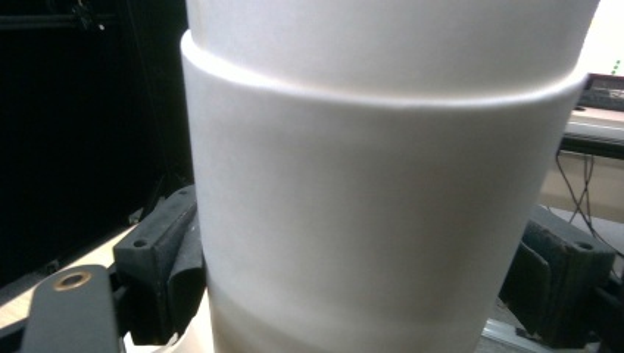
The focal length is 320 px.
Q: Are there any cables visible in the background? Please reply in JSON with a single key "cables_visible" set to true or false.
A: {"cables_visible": true}
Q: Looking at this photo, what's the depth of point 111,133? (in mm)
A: Around 1258 millimeters.
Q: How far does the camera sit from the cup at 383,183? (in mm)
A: Around 45 millimeters.
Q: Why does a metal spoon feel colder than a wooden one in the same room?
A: Metal conducts heat away from your hand faster than wood does.
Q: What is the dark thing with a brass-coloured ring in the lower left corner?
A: Part of the gripper
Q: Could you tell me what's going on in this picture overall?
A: A large, pale, rounded object with a raised ridge around it fills the middle of the view, held between the dark jaws of a gripper. The left background is mostly black, with a light wood-coloured surface lower down. On the right there are some thin dark cables and a bright area near the top.
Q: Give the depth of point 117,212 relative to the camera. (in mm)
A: Around 1369 millimeters.
